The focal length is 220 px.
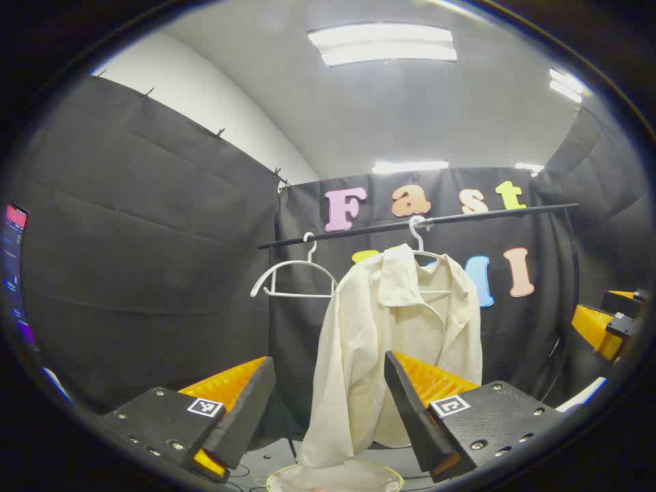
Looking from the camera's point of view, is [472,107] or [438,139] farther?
[438,139]

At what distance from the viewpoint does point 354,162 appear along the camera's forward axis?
9.875ft

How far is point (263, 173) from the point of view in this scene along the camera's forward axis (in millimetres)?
1560

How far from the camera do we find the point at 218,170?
112.5 centimetres

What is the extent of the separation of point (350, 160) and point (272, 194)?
182.3 cm

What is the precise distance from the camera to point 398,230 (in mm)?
1251

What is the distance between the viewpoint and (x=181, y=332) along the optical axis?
2.304 ft

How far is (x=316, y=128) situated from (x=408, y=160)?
1369 millimetres

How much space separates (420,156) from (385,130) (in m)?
0.66

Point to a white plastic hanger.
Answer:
(418, 239)

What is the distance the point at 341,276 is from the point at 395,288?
0.84 metres

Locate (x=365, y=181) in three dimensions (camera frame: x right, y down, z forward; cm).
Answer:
(27.6, -53.5, 151.4)

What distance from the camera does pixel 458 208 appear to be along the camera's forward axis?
44.36 inches

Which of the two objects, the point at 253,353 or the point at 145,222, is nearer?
the point at 145,222

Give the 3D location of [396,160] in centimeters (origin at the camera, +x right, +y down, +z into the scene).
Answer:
(96.9, -138.0, 276.9)

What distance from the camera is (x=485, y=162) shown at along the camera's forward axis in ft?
7.42

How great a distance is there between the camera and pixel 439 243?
3.592 ft

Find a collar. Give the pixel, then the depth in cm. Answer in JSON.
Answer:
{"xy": [401, 284], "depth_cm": 43.3}

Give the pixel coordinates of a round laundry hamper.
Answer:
[335,478]

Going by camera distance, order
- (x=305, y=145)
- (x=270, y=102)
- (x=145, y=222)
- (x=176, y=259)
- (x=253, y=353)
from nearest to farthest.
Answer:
(x=145, y=222)
(x=176, y=259)
(x=253, y=353)
(x=270, y=102)
(x=305, y=145)
